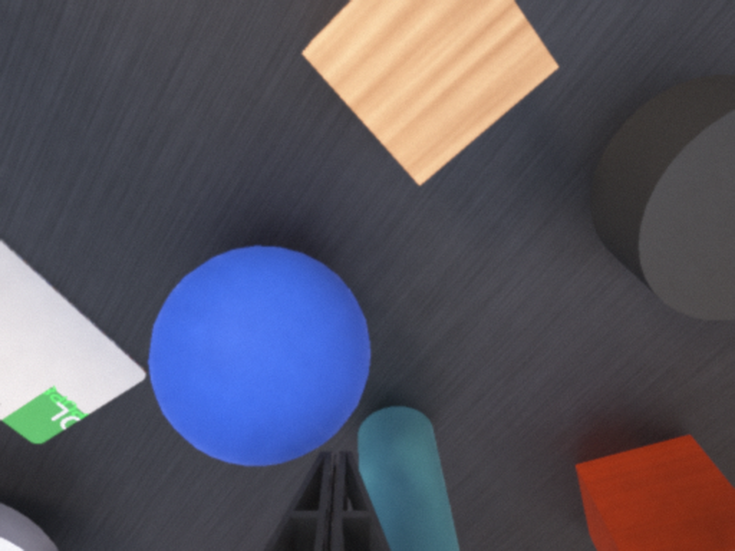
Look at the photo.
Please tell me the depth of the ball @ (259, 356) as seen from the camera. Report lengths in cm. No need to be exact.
11
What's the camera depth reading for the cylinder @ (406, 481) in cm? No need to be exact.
16
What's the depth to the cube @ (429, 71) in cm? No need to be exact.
10
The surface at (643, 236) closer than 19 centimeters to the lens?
Yep
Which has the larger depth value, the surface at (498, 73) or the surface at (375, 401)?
surface at (375, 401)
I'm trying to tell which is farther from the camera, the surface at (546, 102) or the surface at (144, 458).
surface at (144, 458)
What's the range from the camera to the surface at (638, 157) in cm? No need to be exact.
13
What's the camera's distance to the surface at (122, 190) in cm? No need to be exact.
15
